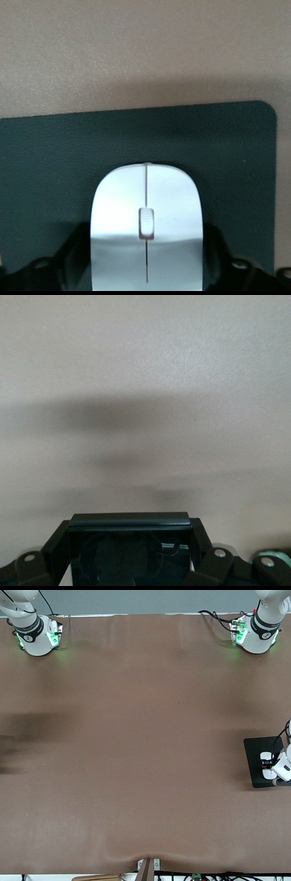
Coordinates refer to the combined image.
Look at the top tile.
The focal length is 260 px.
Operator: How far is the mouse located at x=146, y=211 from where the fingertips are? Roughly is fine.
Robot: 4 centimetres.
